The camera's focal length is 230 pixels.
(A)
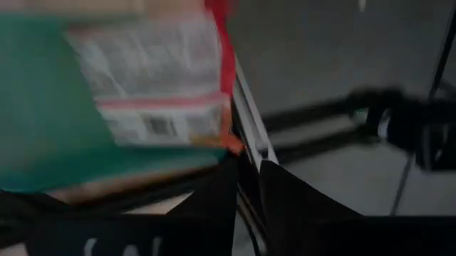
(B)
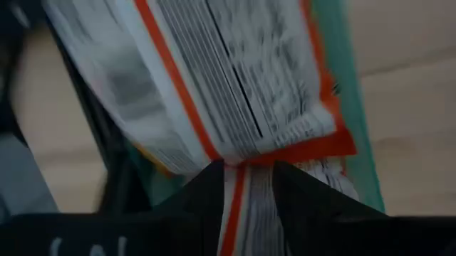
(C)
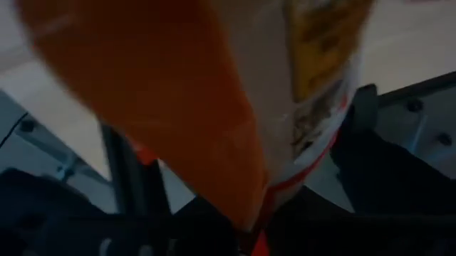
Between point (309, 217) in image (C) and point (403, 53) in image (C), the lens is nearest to point (309, 217) in image (C).
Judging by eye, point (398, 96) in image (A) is 32.0 cm from the camera.
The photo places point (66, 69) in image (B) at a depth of 19.6 cm.
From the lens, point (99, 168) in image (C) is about 31.5 cm away.
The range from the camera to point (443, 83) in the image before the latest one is 14.6 cm.
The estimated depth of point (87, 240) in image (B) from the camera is 3.4 cm.
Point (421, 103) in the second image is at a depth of 15.2 cm.
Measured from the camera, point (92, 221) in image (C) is 3.4 cm away.
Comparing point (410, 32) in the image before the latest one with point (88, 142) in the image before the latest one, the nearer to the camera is point (410, 32) in the image before the latest one.
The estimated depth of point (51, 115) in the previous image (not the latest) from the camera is 22.0 cm.
